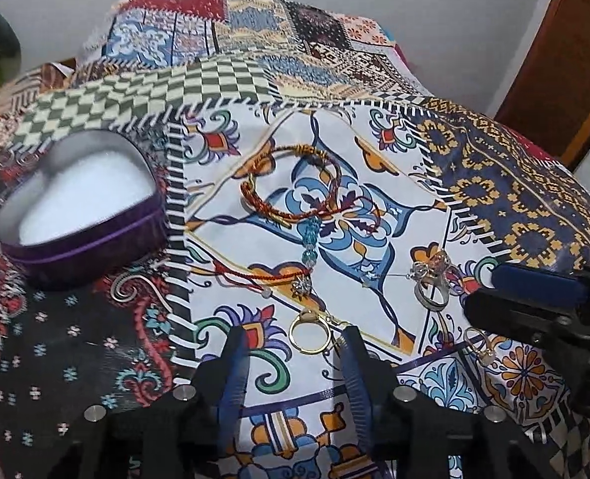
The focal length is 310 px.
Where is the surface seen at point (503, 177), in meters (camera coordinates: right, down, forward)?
(0.174, -0.055, 0.211)

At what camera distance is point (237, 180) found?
186 millimetres

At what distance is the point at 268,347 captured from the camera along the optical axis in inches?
4.97

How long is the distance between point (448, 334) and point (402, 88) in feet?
1.805

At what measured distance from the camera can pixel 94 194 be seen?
139 mm

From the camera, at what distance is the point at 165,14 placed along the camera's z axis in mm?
454

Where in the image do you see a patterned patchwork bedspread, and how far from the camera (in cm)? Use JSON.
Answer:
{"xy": [519, 197], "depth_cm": 19.3}

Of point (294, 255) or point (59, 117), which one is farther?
point (59, 117)

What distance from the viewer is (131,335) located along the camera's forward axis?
0.371ft

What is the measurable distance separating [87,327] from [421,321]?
16.4 centimetres

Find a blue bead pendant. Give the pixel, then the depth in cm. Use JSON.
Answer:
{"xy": [312, 237], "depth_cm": 17.2}

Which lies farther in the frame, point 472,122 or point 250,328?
point 472,122

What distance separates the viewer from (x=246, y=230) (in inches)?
6.54

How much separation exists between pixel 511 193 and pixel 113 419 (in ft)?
0.906

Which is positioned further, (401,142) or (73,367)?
(401,142)

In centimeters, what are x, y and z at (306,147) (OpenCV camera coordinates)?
(0.7, -6.1, 19.7)

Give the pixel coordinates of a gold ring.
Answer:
[310,334]

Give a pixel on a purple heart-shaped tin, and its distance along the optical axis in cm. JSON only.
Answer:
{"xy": [46, 257], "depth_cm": 10.7}

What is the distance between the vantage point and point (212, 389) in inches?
3.14

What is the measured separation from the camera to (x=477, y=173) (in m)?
0.229

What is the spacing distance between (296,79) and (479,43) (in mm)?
1951
